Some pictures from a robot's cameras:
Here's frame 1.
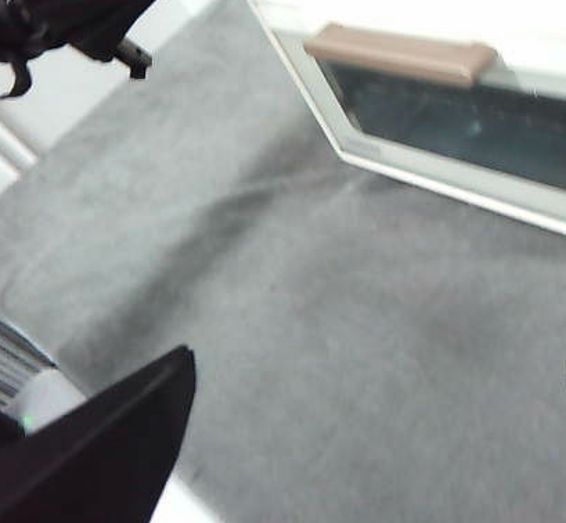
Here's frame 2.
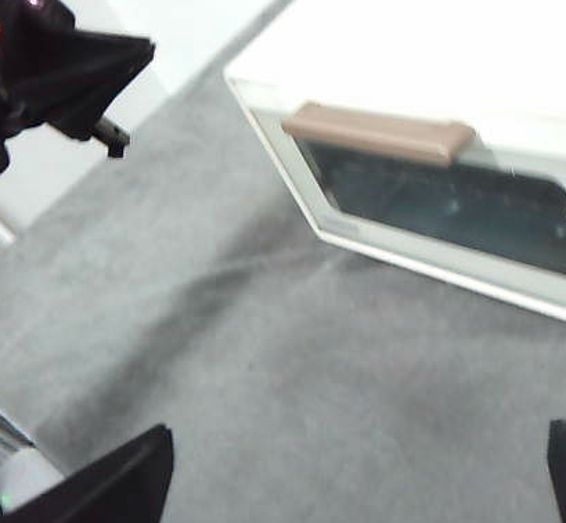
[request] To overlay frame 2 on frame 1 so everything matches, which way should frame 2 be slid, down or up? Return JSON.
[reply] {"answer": "up"}
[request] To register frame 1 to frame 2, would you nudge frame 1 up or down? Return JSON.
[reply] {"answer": "down"}
